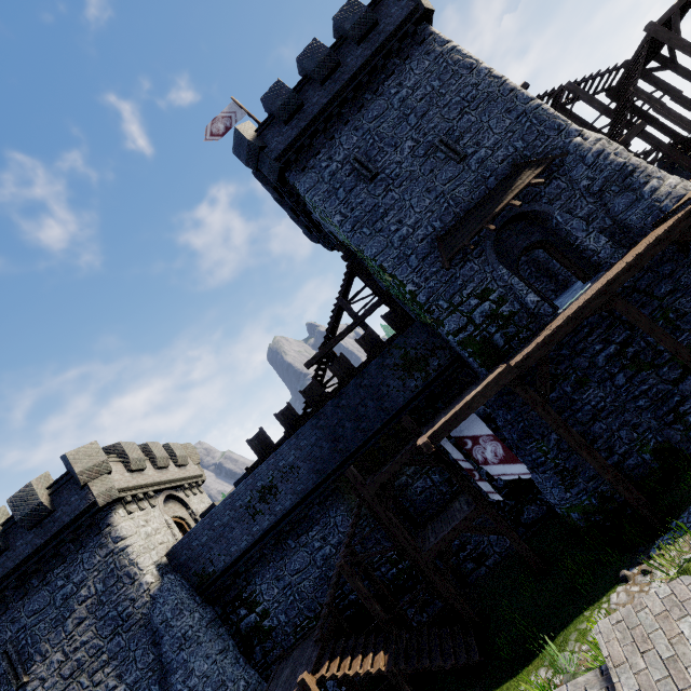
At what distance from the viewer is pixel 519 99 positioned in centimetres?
1502

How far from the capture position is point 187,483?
23938 mm

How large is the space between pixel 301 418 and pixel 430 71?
18.0 metres

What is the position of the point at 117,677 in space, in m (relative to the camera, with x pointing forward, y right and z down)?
(15.01, -9.92, 14.42)

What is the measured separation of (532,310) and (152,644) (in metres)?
21.8

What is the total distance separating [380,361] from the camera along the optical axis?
1723 centimetres

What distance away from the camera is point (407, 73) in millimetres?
16453

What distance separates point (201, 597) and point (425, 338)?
667 inches

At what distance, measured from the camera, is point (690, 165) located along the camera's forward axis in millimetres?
16984

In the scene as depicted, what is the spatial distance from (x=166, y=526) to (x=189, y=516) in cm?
321

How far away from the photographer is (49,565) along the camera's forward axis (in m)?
16.4

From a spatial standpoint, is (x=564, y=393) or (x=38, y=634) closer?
(x=564, y=393)

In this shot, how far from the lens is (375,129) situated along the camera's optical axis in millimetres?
16562

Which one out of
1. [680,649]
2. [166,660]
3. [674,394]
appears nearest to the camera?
[680,649]

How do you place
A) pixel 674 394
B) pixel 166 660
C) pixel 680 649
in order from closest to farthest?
pixel 680 649
pixel 674 394
pixel 166 660

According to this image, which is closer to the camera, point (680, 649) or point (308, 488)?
point (680, 649)

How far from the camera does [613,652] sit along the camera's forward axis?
9.90 feet

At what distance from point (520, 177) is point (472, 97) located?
4664 mm

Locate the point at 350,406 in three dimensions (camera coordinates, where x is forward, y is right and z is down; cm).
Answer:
(1714, 24, 303)

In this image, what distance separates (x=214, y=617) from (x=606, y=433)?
741 inches

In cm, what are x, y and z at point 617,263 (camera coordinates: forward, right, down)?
(1275, 1002, -301)

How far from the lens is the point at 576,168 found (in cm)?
1405
